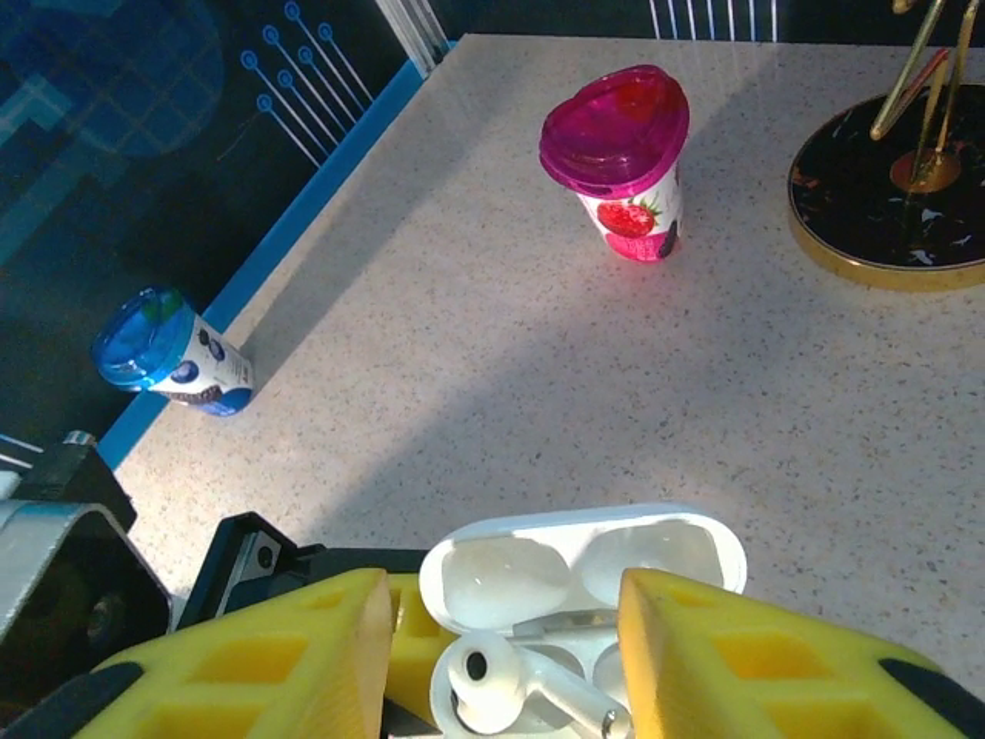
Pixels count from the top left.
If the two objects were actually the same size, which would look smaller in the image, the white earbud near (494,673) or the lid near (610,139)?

The lid.

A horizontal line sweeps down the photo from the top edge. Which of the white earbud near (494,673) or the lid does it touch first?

The lid.

